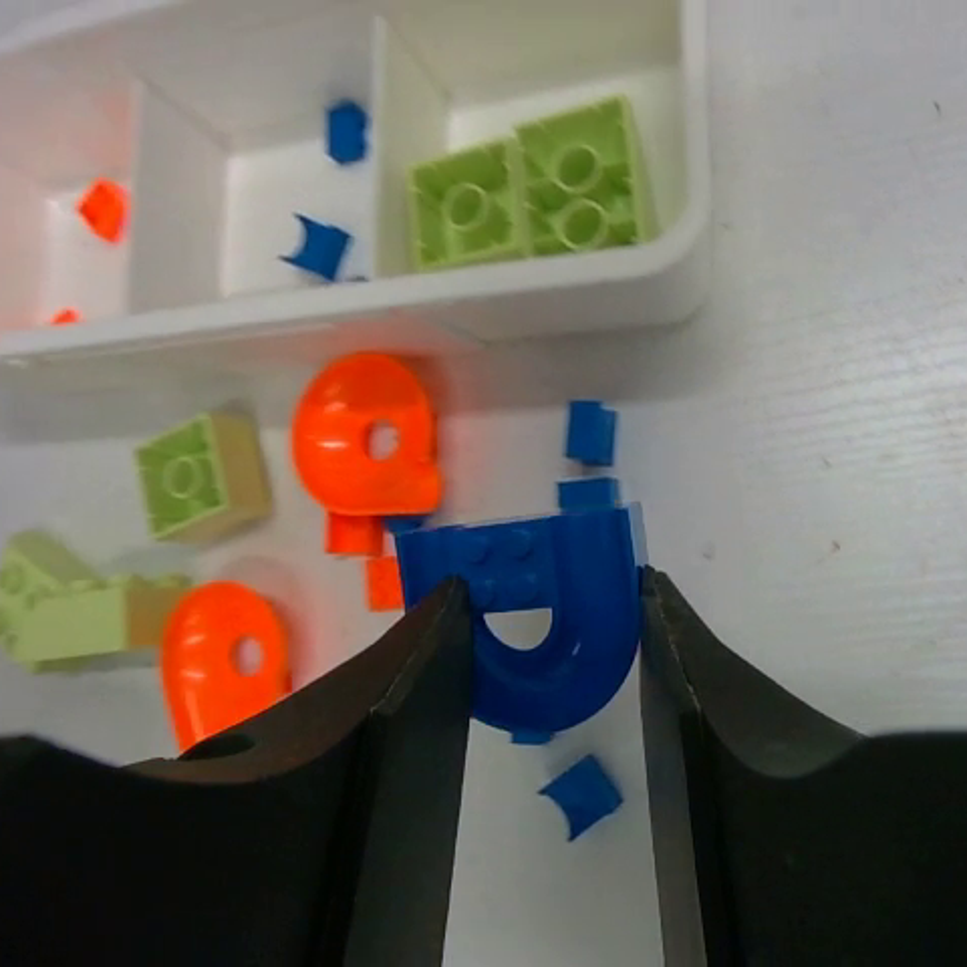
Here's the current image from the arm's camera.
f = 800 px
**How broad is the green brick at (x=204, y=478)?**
Maybe 37 mm.

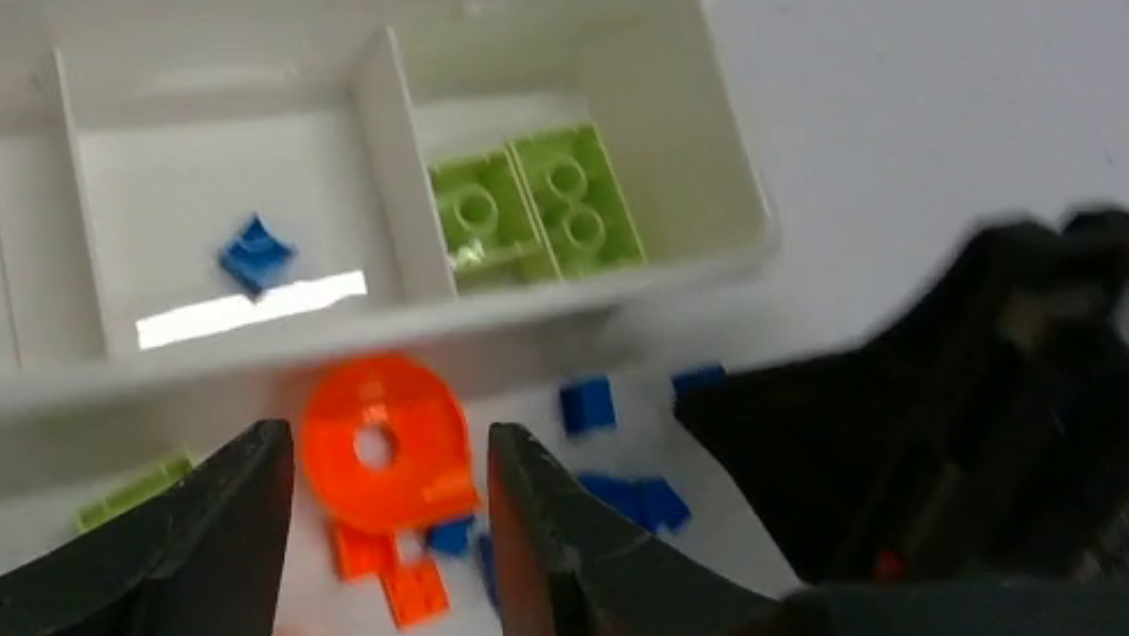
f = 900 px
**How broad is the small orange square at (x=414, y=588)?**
Maybe 16 mm.

